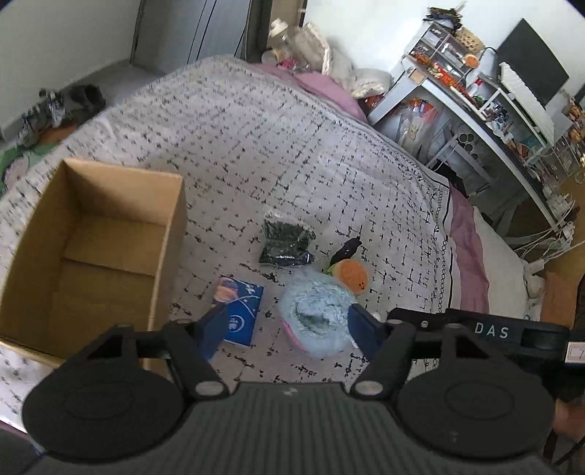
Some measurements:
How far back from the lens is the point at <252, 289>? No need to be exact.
297mm
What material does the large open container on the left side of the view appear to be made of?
It appears to be made of brown cardboard.
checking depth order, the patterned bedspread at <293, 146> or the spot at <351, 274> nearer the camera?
the spot at <351, 274>
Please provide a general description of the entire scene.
The view looks down on a bed covered with a light, patterned spread, on which several small items are grouped near a large open box. Black gripper parts occupy the bottom of the view. Cluttered shelving stands to the upper right, beside a black-and-white patterned textile.
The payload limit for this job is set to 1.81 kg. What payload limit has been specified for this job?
The specified payload limit is 1.81 kg.
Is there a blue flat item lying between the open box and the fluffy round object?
Yes, there is.
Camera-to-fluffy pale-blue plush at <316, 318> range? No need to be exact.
262mm
